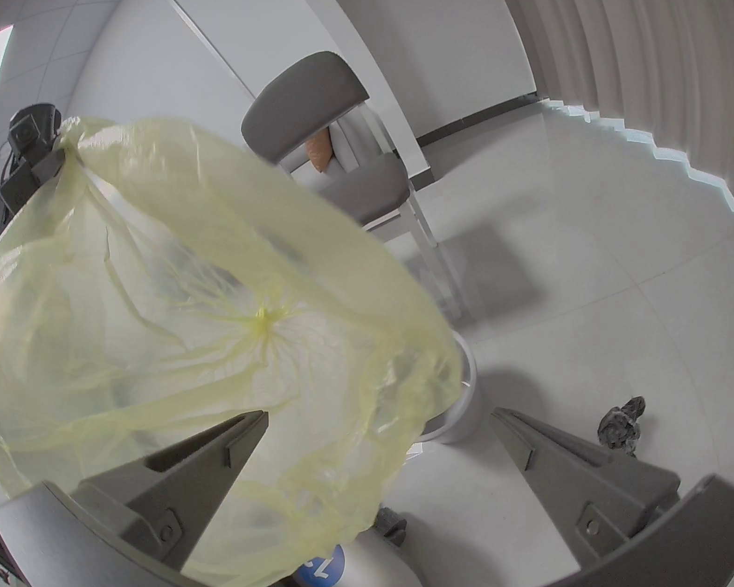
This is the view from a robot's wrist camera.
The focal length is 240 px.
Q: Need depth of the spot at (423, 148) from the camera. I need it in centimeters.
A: 175.5 centimeters
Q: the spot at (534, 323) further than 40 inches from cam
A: No
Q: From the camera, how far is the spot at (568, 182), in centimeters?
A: 76.1 centimeters
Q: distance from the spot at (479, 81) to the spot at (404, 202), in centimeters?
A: 182.3 centimeters
